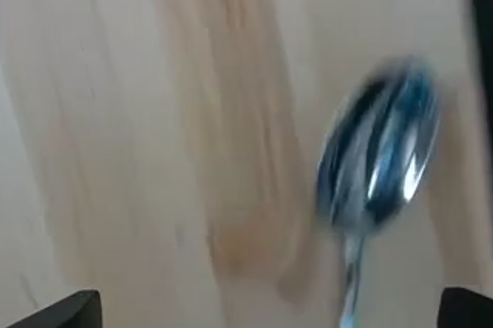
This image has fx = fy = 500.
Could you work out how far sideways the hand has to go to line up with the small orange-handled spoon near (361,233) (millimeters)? Right by 33 mm.
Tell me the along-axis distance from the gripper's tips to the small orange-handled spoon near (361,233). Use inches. 2.1 in.
